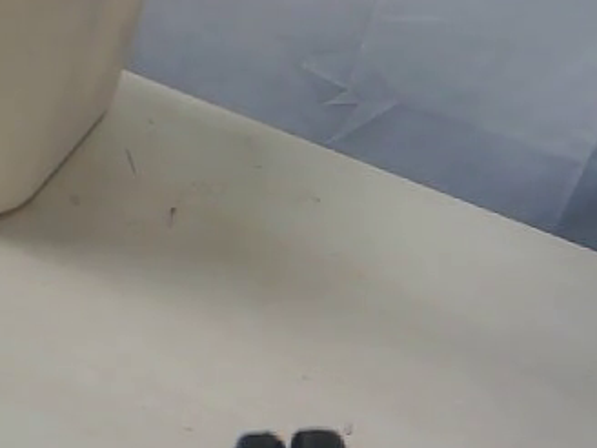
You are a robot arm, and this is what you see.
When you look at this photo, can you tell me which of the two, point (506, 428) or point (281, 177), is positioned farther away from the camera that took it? Point (281, 177).
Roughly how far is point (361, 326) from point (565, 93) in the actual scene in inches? 14.7 inches.
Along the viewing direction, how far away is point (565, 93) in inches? 30.5 inches.
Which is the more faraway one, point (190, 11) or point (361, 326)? Point (190, 11).
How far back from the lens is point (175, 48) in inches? 32.3 inches.
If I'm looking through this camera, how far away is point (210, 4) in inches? 31.3 inches.
